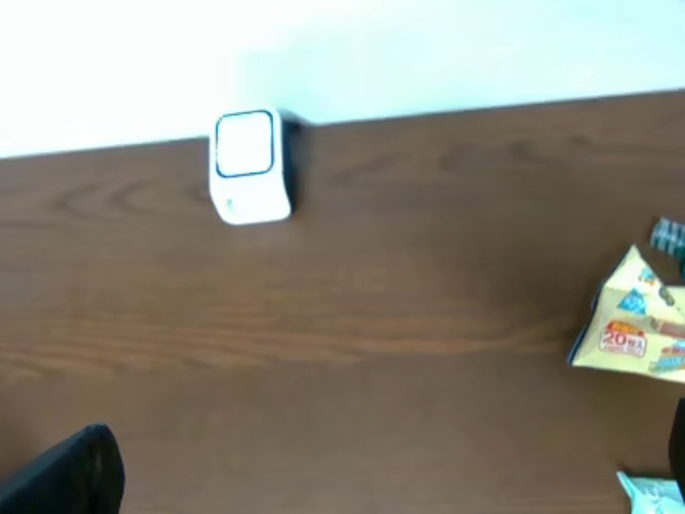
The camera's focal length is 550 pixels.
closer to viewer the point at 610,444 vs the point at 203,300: the point at 610,444
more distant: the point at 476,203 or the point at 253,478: the point at 476,203
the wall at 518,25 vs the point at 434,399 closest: the point at 434,399
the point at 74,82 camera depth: 28.2 inches
